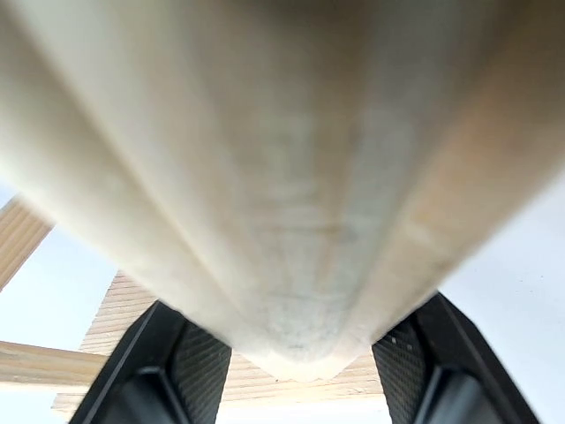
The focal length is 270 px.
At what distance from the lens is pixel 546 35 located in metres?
0.048

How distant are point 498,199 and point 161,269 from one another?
8.2 centimetres

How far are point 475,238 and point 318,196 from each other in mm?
36

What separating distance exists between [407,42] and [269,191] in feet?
0.117

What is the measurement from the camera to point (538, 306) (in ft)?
0.653

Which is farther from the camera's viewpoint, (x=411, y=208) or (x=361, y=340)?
(x=361, y=340)

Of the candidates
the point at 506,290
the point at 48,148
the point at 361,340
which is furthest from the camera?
the point at 506,290

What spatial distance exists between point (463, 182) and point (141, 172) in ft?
0.195

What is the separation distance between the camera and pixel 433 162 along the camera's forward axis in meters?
0.050

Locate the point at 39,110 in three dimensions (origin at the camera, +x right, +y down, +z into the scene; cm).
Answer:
(-4.6, -2.2, 4.9)

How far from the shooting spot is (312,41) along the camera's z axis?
0.048m

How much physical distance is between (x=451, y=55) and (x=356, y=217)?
3.4 cm

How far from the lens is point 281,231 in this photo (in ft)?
0.171

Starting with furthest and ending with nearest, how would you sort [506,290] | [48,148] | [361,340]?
1. [506,290]
2. [361,340]
3. [48,148]

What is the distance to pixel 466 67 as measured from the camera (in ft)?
0.165

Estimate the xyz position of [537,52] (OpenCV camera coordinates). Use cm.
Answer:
(4.6, -3.3, 4.9)

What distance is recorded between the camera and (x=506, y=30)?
49 mm

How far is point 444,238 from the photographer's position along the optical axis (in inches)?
2.02

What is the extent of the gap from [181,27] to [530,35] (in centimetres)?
6.4

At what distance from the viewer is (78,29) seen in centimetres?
5.0

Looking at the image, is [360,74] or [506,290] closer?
[360,74]

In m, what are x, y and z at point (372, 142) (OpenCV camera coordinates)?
(0.015, -0.016, 0.051)

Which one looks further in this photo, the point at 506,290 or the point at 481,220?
the point at 506,290
